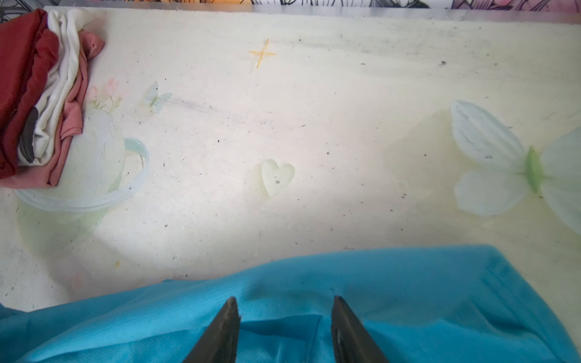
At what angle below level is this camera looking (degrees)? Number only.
69
